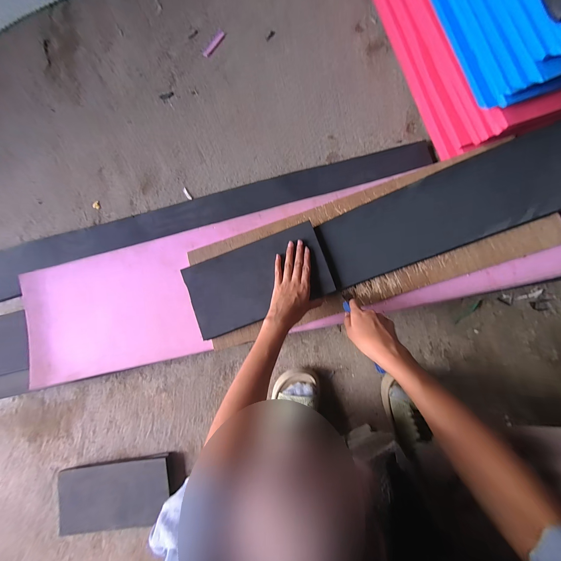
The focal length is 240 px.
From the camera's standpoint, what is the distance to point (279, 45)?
2.135ft

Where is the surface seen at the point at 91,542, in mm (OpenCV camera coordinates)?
(-465, 644, 592)

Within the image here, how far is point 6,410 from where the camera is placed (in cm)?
65.5

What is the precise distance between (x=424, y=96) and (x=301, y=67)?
1.045ft

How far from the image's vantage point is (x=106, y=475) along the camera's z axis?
0.577 meters

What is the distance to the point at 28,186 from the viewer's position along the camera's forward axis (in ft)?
2.335

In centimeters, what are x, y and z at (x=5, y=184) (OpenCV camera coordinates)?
(-83.0, -29.0, 72.8)

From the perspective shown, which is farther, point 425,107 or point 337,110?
point 337,110

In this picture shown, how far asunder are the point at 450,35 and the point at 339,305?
52.5 cm

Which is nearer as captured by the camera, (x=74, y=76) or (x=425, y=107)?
(x=425, y=107)

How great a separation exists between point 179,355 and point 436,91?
782mm

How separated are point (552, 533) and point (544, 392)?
436 mm

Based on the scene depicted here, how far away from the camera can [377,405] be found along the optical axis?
0.539 metres

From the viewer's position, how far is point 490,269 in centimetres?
45.2

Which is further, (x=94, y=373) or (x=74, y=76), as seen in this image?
(x=74, y=76)

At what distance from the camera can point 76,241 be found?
0.673 meters

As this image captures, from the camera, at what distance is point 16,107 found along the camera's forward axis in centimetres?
75.8

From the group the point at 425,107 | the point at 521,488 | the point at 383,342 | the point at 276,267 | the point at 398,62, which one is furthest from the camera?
the point at 398,62

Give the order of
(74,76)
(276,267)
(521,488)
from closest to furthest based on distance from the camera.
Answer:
1. (521,488)
2. (276,267)
3. (74,76)

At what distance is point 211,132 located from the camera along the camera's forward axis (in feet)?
2.142

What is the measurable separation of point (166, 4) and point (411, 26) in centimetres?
71.2

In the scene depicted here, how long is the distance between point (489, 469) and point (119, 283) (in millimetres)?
684

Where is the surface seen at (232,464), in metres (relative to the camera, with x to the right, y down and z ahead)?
(-0.043, 0.165, 0.215)
